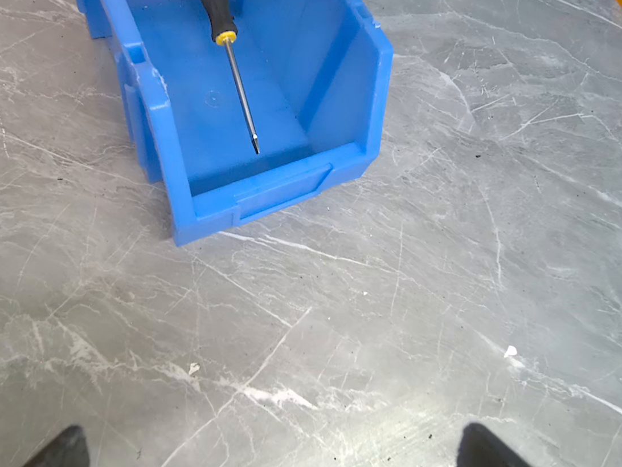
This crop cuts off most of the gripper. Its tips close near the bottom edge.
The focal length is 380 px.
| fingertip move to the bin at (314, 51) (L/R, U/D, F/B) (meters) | 0.030 right / 0.070 up / 0.249 forward |
